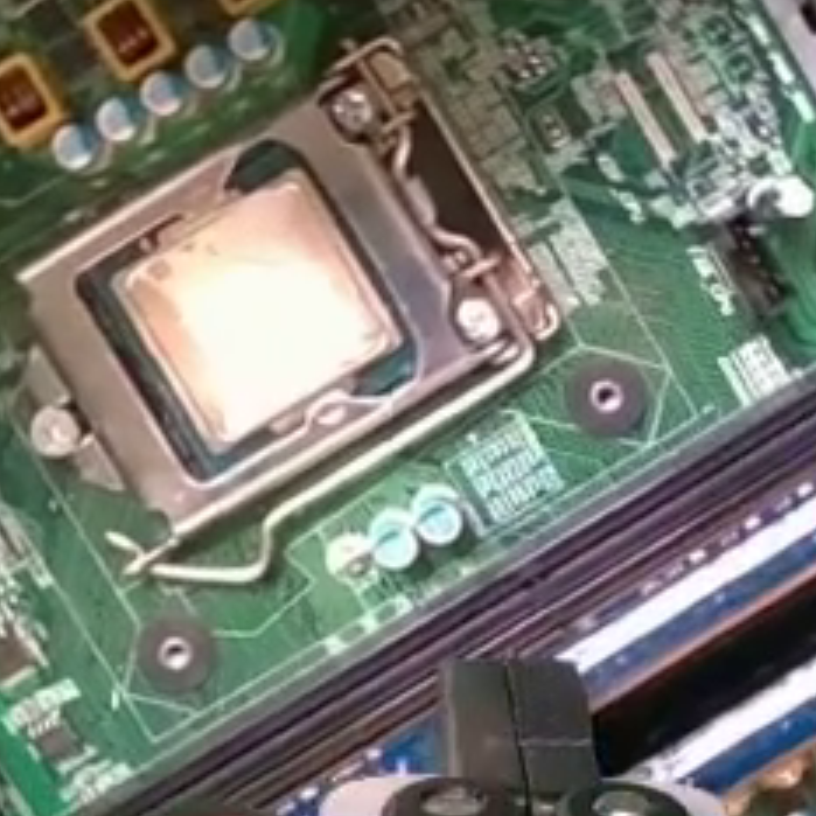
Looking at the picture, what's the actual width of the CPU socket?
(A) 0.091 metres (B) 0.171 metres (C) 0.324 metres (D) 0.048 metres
D
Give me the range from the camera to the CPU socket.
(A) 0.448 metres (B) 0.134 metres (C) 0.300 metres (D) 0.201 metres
D
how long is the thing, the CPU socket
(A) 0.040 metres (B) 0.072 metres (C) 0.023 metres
B
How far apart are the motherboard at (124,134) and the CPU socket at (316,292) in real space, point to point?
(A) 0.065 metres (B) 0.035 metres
B
